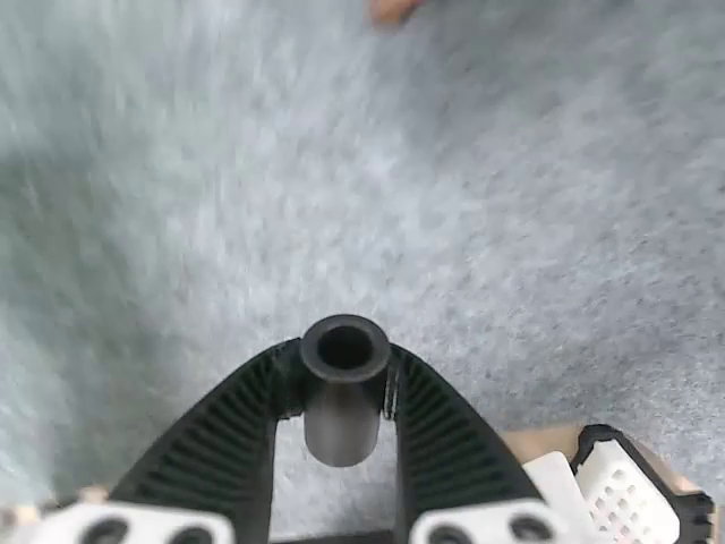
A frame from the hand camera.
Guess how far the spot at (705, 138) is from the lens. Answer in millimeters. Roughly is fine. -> It's 189 millimeters away.
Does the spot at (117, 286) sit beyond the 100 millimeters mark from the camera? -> Yes
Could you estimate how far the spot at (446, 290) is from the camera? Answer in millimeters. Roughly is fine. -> It's 217 millimeters away.
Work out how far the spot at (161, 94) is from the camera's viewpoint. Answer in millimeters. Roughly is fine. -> Somewhere near 189 millimeters.
